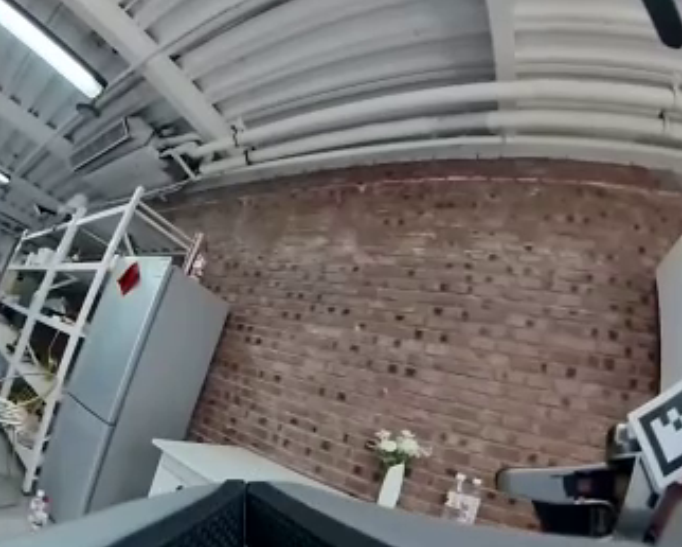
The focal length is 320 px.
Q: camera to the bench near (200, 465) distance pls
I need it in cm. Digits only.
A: 92
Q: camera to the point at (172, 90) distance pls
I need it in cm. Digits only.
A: 190
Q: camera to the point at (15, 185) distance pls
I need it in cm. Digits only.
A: 323
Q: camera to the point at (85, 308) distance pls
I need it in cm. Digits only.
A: 142
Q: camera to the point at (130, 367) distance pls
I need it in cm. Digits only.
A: 118
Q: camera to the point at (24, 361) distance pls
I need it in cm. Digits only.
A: 162
